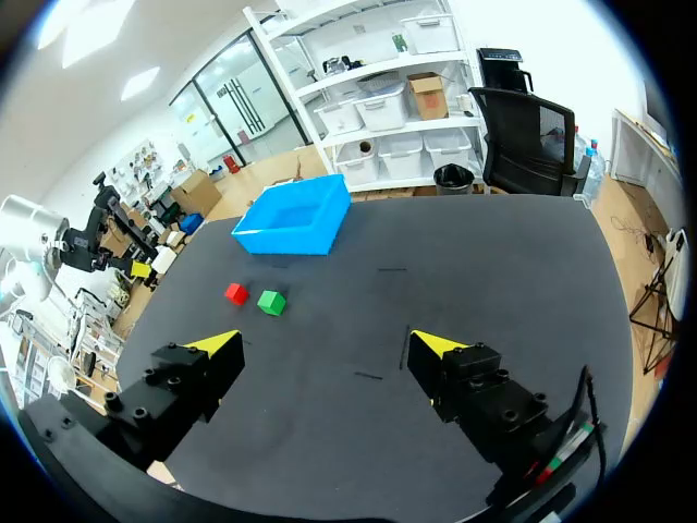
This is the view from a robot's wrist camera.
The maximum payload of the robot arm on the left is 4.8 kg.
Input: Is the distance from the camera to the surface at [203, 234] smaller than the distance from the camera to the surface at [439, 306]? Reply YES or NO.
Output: NO
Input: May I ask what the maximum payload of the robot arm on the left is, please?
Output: The maximum payload of the robot arm on the left is 4.8 kg.
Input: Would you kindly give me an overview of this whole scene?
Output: A dark table with a few small objects on it stands in a bright, white-walled room, with a pair of gripper fingers reaching in from the bottom of the view. Behind it are storage shelves, an office chair and glass panels. Another robot arm and assorted equipment can be seen on the left.
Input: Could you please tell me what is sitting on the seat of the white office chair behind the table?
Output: The office chair behind the table is actually black, and its seat is not clearly visible from here.
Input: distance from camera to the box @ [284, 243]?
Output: 0.432 metres
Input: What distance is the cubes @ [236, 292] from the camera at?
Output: 0.406 metres
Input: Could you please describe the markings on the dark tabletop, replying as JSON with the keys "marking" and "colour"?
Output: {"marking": "a few short, thin lines", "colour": "black"}
